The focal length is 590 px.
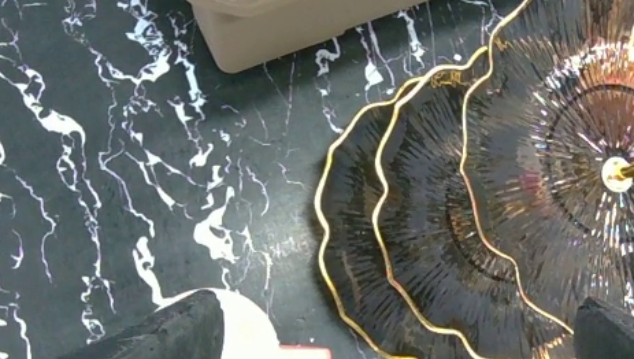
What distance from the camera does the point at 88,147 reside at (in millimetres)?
475

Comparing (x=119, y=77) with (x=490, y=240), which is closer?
(x=490, y=240)

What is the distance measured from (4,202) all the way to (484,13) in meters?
0.418

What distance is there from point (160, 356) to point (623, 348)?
8.9 cm

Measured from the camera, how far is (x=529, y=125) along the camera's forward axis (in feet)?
0.800

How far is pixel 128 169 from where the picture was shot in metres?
0.474

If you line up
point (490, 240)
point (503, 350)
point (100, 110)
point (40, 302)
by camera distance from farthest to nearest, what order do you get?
1. point (100, 110)
2. point (40, 302)
3. point (503, 350)
4. point (490, 240)

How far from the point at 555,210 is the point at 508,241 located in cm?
2.7

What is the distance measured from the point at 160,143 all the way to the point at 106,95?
0.054 meters

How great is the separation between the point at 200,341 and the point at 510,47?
180mm

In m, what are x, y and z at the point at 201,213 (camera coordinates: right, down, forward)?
(-0.086, 0.027, 0.473)

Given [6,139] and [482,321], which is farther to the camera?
[6,139]

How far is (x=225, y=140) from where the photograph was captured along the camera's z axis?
19.18 inches

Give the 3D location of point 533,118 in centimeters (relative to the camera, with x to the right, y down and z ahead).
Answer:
(9.2, -2.6, 24.5)

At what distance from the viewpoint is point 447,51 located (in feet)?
1.723

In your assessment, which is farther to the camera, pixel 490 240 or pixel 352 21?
pixel 352 21

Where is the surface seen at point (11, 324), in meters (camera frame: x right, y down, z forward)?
(-0.213, 0.103, 0.443)

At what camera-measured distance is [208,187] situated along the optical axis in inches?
18.81

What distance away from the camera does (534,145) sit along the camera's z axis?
0.243m

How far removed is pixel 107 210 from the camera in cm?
46.6

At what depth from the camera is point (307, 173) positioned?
0.489 meters

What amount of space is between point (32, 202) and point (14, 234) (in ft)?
0.086

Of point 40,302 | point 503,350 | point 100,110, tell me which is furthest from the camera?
point 100,110
